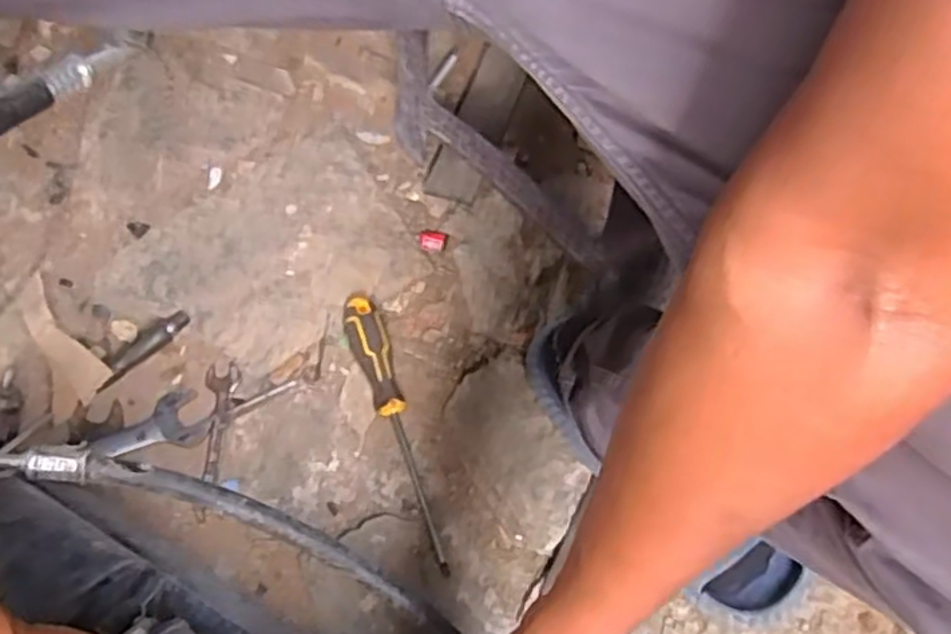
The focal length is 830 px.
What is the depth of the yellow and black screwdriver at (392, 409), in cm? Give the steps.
Edges: (353, 293), (447, 577)
True size across the line of sight: about 25.9 cm
Size in pixels = sqrt((447 - 353)^2 + (577 - 293)^2) = 299 px
Depth = focal length * true size / size in pixels = 830 * 25.9 / 299 = 71.9 cm
